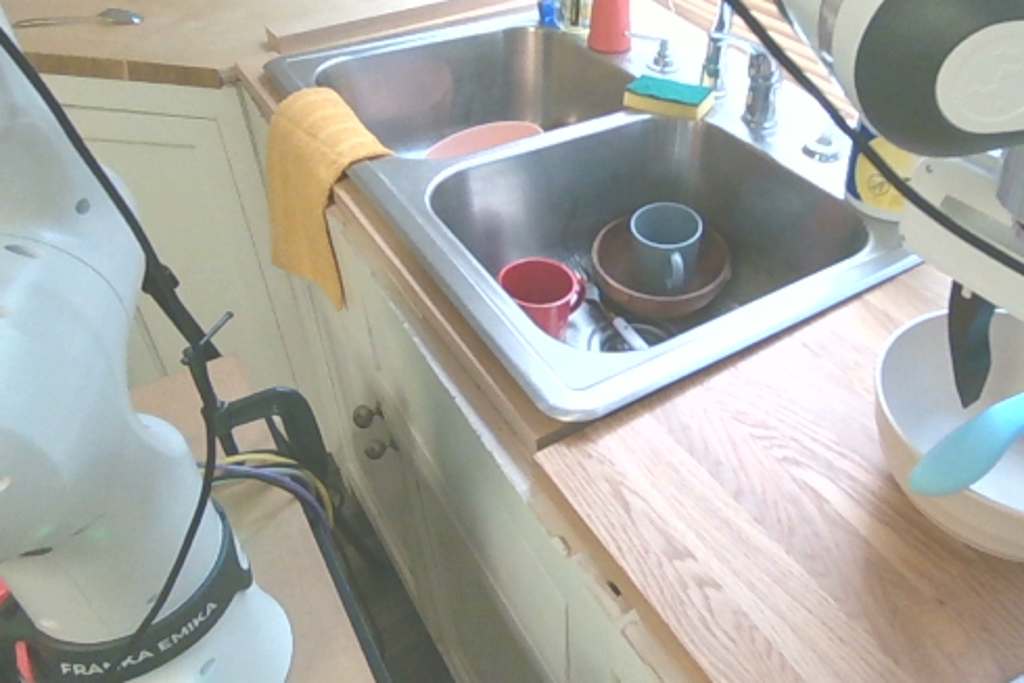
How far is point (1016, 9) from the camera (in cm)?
28.1
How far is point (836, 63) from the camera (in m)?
0.335
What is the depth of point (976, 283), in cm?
46.2
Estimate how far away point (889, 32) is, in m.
0.301
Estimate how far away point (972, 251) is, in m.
0.456
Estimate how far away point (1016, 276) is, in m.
0.435
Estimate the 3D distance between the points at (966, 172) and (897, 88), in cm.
15.7
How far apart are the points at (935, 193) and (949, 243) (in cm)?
3.0
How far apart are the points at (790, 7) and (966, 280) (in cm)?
19.2
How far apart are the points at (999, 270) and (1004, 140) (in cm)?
15.5
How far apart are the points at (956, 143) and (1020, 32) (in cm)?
4.6
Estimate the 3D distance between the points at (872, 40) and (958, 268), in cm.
21.3
